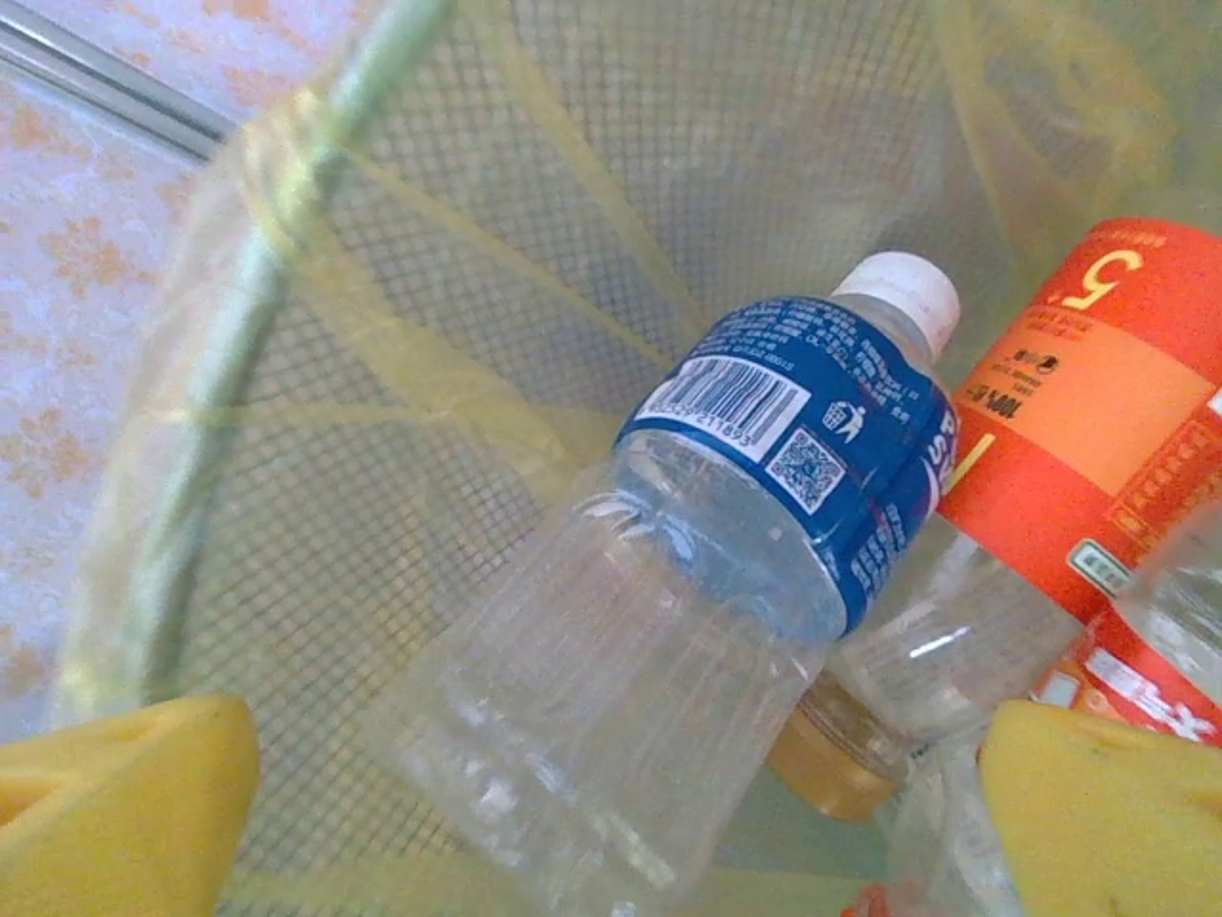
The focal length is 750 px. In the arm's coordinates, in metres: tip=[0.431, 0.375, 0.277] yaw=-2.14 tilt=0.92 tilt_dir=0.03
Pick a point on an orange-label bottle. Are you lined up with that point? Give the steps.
Orange-label bottle: pixel (1093, 405)
Going straight down, the gripper lands at: (882, 693)
Offset right in the picture ~ 0.051 m
Offset up in the picture ~ 0.058 m
Picture right, in the arm's axes = (cos(yaw), sin(yaw)) = (cos(-2.14), sin(-2.14)) = (-0.539, -0.842)
Picture up, in the arm's axes = (-sin(yaw), cos(yaw)) = (0.842, -0.539)
Move = offset right * picture right + offset up * picture up = 0.051 * (-0.539, -0.842) + 0.058 * (0.842, -0.539) = (0.021, -0.074) m
New position = tip + move = (0.431, 0.375) + (0.021, -0.074) = (0.452, 0.301) m
Distance to move = sqrt(0.021**2 + (-0.074)**2) = 0.077 m
Lined up (within 0.02 m)? 0.077 >= 0.02, so no
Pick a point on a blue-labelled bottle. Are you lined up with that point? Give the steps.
Blue-labelled bottle: pixel (587, 725)
Going straight down, the gripper lands at: (882, 693)
Offset right in the picture ~ -0.020 m
Offset up in the picture ~ -0.001 m
Picture right, in the arm's axes = (cos(yaw), sin(yaw)) = (cos(-2.14), sin(-2.14)) = (-0.539, -0.842)
Picture up, in the arm's axes = (-sin(yaw), cos(yaw)) = (0.842, -0.539)
Move = offset right * picture right + offset up * picture up = -0.020 * (-0.539, -0.842) + (-0.001) * (0.842, -0.539) = (0.010, 0.017) m
New position = tip + move = (0.431, 0.375) + (0.010, 0.017) = (0.441, 0.392) m
Distance to move = sqrt(0.010**2 + 0.017**2) = 0.01972 m
Lined up (within 0.02 m)? 0.01972 < 0.02, so yes
